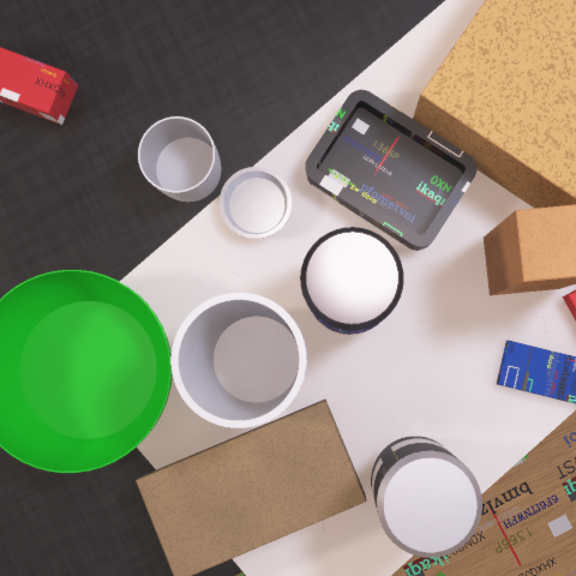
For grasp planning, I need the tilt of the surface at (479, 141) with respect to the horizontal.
89°
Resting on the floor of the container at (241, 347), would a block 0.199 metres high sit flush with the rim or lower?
nope
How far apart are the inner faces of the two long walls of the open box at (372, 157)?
0.062 metres
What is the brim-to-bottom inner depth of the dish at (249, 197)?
0.013 metres
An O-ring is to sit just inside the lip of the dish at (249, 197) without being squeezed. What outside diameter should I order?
0.048 metres
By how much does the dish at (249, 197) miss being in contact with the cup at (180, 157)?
0.007 metres
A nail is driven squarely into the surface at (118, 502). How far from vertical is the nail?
0°
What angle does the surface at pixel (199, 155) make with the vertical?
90°
